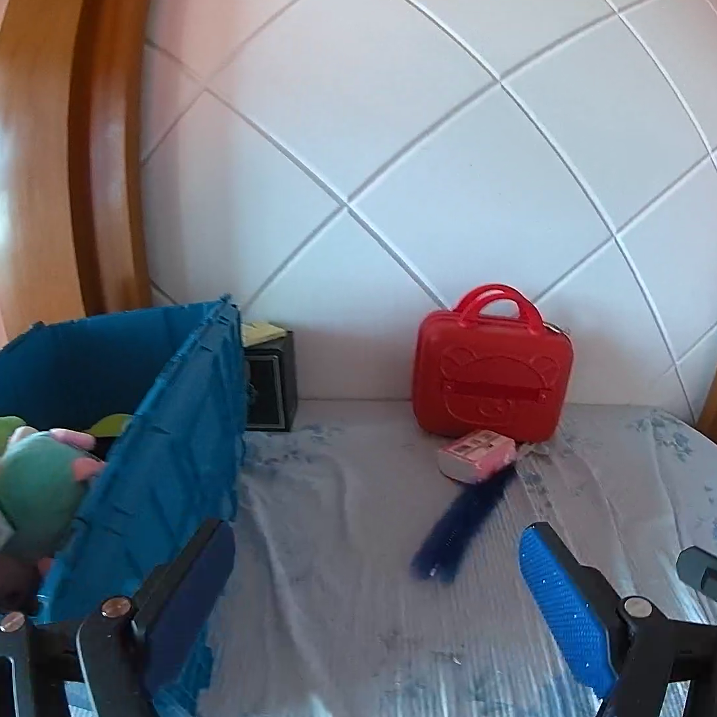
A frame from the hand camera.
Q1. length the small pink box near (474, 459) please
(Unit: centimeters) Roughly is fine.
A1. close to 14 centimeters

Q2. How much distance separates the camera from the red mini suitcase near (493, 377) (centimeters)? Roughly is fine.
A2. The camera is 70 centimeters from the red mini suitcase near (493, 377).

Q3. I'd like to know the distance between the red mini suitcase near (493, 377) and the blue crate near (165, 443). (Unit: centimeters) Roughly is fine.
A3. ~56 centimeters

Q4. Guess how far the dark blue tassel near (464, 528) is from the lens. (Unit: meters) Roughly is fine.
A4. 0.59 meters.

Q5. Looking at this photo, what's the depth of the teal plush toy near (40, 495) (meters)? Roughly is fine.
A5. Its depth is about 0.21 meters.

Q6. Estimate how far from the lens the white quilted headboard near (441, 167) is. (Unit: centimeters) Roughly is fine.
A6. The white quilted headboard near (441, 167) sits about 67 centimeters away.

